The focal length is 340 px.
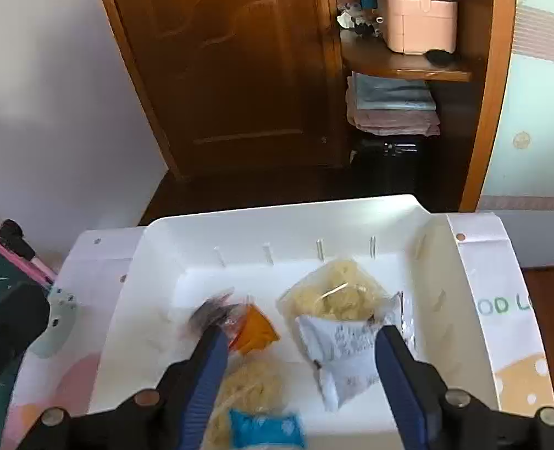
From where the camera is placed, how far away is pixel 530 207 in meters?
0.793

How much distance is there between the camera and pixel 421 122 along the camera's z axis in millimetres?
936

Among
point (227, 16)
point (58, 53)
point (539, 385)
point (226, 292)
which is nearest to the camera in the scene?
point (539, 385)

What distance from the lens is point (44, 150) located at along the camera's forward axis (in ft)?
2.954

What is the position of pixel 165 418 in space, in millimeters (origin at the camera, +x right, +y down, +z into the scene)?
(-28, 46, 69)

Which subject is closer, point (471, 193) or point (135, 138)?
point (471, 193)

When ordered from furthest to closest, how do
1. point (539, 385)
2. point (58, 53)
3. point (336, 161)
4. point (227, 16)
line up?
point (336, 161)
point (227, 16)
point (58, 53)
point (539, 385)

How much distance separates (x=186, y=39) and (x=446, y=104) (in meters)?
1.021

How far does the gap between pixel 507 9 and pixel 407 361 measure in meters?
0.698

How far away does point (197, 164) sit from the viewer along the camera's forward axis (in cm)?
168.3

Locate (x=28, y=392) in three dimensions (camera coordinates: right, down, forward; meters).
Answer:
(-0.347, 0.219, 0.324)

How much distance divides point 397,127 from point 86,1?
4.179 feet

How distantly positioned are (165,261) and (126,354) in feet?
0.411

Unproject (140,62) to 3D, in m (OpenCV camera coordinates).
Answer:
(-0.614, -0.729, 1.289)

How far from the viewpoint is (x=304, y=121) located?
142.7 cm

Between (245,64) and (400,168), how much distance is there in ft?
2.458

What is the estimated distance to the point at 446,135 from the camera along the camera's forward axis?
2.850ft

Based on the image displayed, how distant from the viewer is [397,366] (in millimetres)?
83

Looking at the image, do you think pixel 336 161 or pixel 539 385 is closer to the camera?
pixel 539 385

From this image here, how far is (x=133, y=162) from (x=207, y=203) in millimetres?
399

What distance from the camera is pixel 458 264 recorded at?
0.255m

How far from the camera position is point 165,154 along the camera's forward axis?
164.3 cm

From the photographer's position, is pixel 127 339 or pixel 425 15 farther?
pixel 425 15
